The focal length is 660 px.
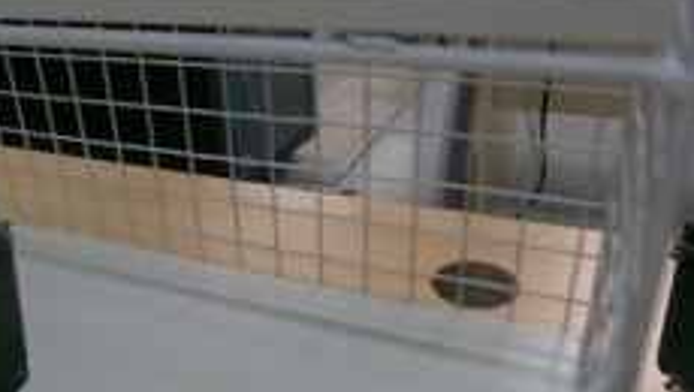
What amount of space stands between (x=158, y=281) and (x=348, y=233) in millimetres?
132

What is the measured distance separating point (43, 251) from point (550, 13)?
0.366 meters

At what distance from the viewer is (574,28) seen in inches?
4.80

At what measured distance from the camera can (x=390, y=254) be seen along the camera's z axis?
41.5 centimetres

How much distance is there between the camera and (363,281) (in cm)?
38.8

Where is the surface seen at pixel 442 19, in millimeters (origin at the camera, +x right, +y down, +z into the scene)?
(18, -34, 127)

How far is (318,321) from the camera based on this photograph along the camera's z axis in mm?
334

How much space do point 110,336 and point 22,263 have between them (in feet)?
0.346

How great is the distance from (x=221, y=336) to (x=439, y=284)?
131mm

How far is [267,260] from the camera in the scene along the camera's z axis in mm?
416

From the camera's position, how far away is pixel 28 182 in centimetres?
53.5

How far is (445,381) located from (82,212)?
1.019 ft

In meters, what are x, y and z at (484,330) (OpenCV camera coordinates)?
(0.066, 0.066, 0.328)

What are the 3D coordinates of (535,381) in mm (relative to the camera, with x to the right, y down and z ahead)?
(82, 82, 297)

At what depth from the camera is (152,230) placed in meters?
0.455

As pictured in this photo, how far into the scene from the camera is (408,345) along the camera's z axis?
0.319 metres

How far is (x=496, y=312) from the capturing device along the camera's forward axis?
1.175 feet
